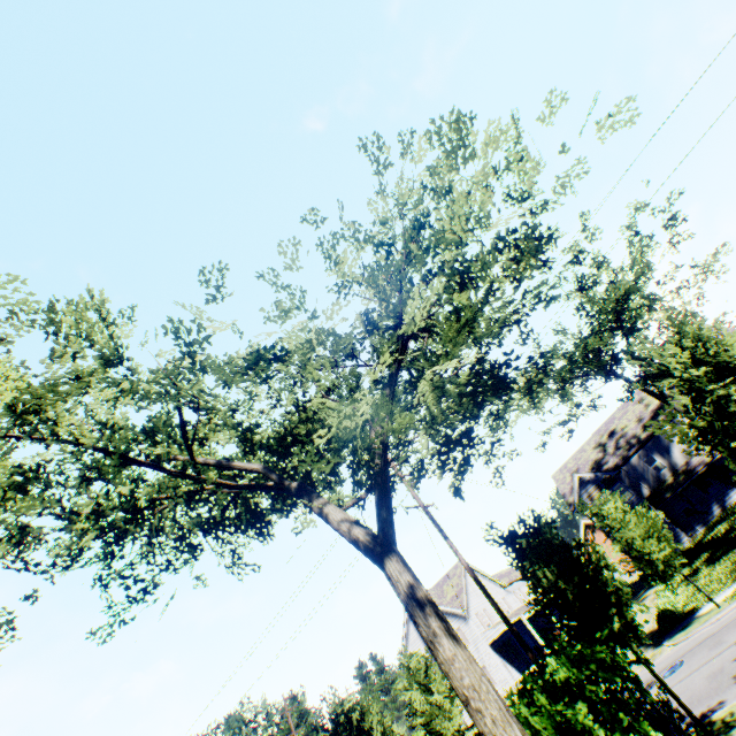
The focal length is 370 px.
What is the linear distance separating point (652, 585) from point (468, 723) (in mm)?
21213

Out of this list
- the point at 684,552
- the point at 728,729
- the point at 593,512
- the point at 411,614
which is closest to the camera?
the point at 411,614

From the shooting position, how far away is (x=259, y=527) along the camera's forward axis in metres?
10.6

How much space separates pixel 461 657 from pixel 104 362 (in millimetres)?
7122

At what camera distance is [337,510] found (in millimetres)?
7191

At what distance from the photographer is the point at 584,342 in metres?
26.4

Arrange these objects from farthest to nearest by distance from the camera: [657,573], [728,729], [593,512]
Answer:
[593,512], [657,573], [728,729]

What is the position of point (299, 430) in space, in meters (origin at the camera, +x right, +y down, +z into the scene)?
(-1.90, 1.74, 10.24)

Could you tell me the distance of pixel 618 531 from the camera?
64.0ft

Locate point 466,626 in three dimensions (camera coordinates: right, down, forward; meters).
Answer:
(9.75, 25.61, 36.50)

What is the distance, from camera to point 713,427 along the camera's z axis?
928 centimetres

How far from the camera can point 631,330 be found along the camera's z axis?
834 inches

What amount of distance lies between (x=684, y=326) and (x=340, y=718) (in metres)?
19.4

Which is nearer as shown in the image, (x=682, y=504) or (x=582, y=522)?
(x=682, y=504)

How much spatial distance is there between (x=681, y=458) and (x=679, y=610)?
15.3 meters

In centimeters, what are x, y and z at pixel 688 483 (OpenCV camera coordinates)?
(2569, 927, 2952)

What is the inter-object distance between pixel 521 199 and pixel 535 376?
156 inches

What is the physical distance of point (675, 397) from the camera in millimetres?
18391

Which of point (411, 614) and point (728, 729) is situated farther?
point (728, 729)

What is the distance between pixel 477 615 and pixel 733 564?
24.6 m

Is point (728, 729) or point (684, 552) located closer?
point (728, 729)

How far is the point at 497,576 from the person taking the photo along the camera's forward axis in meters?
48.8

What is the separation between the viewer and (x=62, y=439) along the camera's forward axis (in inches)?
230
